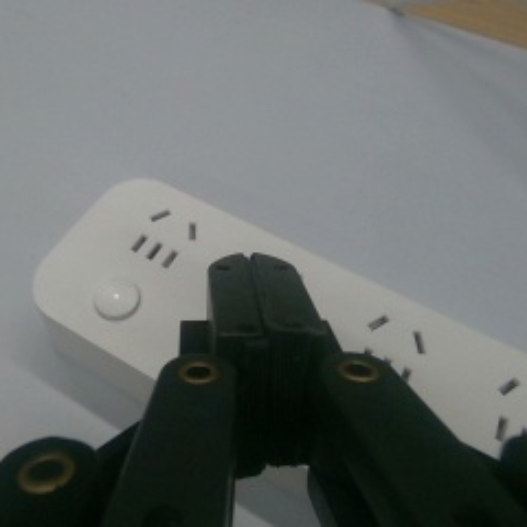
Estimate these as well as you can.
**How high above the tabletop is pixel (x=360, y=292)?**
0.031 m

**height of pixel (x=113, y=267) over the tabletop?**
0.031 m

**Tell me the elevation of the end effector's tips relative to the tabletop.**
0.073 m

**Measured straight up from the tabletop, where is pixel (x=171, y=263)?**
0.031 m

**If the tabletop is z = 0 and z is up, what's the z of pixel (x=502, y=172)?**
0.000 m

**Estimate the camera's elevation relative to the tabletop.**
0.171 m

